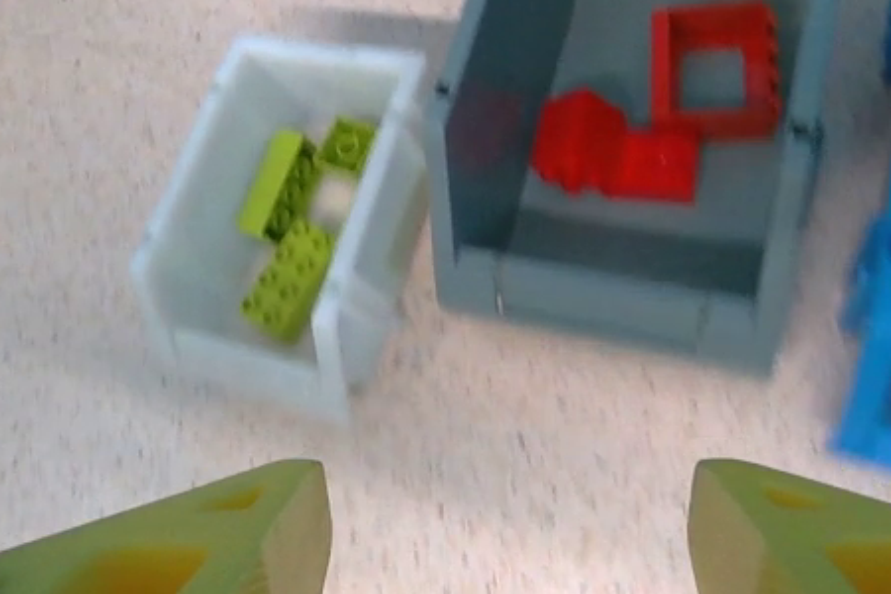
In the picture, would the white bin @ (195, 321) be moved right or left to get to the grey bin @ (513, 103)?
Right.
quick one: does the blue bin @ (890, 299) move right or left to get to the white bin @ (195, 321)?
Left.
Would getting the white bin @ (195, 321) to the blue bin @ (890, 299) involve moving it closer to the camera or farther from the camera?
Closer.
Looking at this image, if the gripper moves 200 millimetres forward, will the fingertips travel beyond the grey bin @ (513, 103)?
No.
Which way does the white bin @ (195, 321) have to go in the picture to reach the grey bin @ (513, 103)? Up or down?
Up.
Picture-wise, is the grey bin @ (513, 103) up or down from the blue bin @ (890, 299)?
Up.
